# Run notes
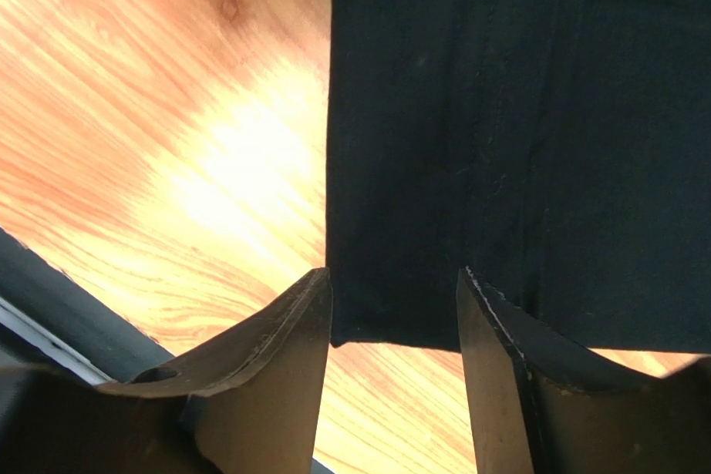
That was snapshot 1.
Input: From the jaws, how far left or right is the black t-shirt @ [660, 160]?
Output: The off-center distance of the black t-shirt @ [660, 160] from the gripper centerline is 9.6 centimetres right.
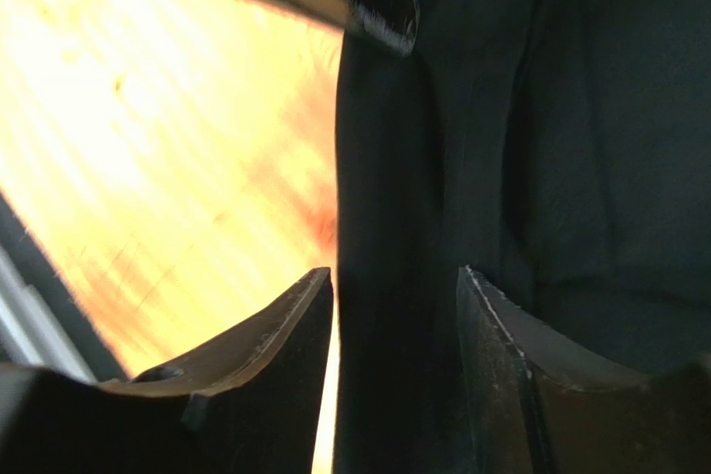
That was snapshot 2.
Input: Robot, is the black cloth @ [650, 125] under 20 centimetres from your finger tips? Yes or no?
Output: yes
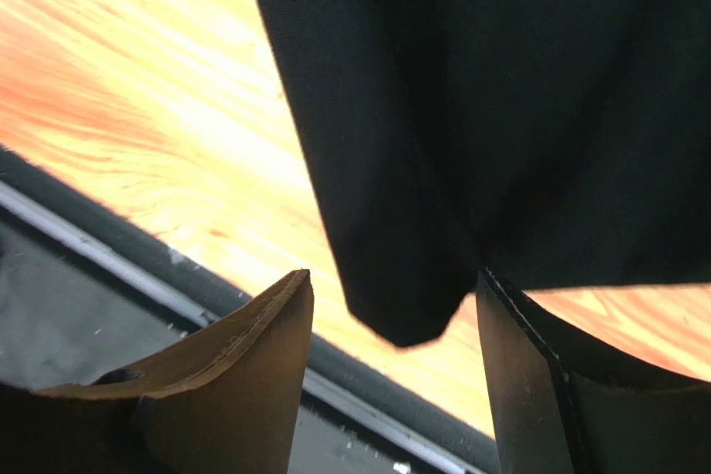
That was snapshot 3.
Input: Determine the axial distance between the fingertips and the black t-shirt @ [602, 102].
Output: Depth-wise, along the approach, the black t-shirt @ [602, 102] lies in front of the fingers by 3.3 centimetres.
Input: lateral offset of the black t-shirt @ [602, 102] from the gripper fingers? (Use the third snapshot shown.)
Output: To be in line with the black t-shirt @ [602, 102], the fingertips should slide 5.9 centimetres right.
